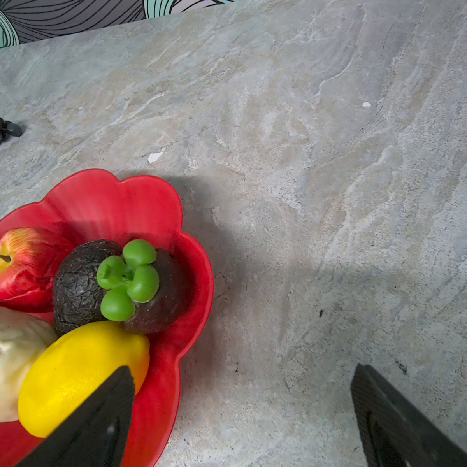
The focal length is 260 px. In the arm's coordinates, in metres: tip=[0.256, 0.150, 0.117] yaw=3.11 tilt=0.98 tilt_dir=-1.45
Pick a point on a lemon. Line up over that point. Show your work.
Lemon: pixel (76, 364)
Where the gripper would land: (274, 381)
Offset right in the image ≈ -0.117 m
Offset up in the image ≈ 0.010 m
Image right, in the arm's axes = (cos(yaw), sin(yaw)) = (cos(3.11), sin(3.11)) = (-1.000, 0.032)
Image up, in the arm's axes = (-sin(yaw), cos(yaw)) = (-0.032, -1.000)
Move = offset right × image right + offset up × image up = -0.117 × (-1.000, 0.032) + 0.010 × (-0.032, -1.000) = (0.117, -0.014) m
Target = tip + move = (0.256, 0.150) + (0.117, -0.014) = (0.373, 0.136) m
Distance to move = √(0.117² + (-0.014)²) = 0.118 m
Already lined up (within 0.02 m)? 0.118 ≥ 0.02, so no
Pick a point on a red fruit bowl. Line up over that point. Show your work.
Red fruit bowl: pixel (95, 206)
Where the gripper would land: (274, 381)
Offset right in the image ≈ -0.165 m
Offset up in the image ≈ 0.146 m
Image right, in the arm's axes = (cos(yaw), sin(yaw)) = (cos(3.11), sin(3.11)) = (-1.000, 0.032)
Image up, in the arm's axes = (-sin(yaw), cos(yaw)) = (-0.032, -1.000)
Move = offset right × image right + offset up × image up = -0.165 × (-1.000, 0.032) + 0.146 × (-0.032, -1.000) = (0.160, -0.151) m
Target = tip + move = (0.256, 0.150) + (0.160, -0.151) = (0.416, -0.001) m
Distance to move = √(0.160² + (-0.151)²) = 0.220 m
Already lined up (within 0.02 m)? 0.220 ≥ 0.02, so no
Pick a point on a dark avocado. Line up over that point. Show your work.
Dark avocado: pixel (157, 313)
Where the gripper would land: (274, 381)
Offset right in the image ≈ -0.070 m
Offset up in the image ≈ 0.039 m
Image right, in the arm's axes = (cos(yaw), sin(yaw)) = (cos(3.11), sin(3.11)) = (-1.000, 0.032)
Image up, in the arm's axes = (-sin(yaw), cos(yaw)) = (-0.032, -1.000)
Move = offset right × image right + offset up × image up = -0.070 × (-1.000, 0.032) + 0.039 × (-0.032, -1.000) = (0.069, -0.041) m
Target = tip + move = (0.256, 0.150) + (0.069, -0.041) = (0.325, 0.109) m
Distance to move = √(0.069² + (-0.041)²) = 0.080 m
Already lined up (within 0.02 m)? 0.080 ≥ 0.02, so no
